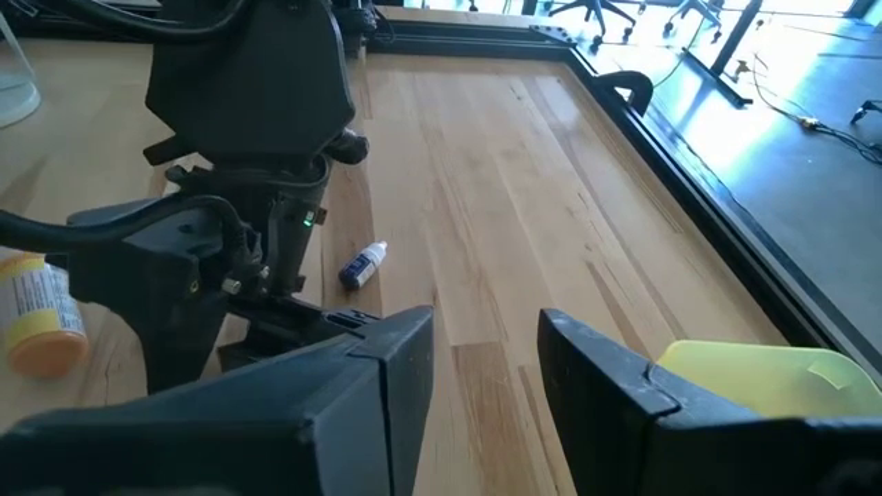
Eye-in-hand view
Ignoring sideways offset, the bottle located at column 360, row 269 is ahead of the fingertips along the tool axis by 21.3 centimeters.
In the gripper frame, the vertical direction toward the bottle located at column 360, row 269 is down.
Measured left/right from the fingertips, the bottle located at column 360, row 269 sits 7.9 centimeters to the left.
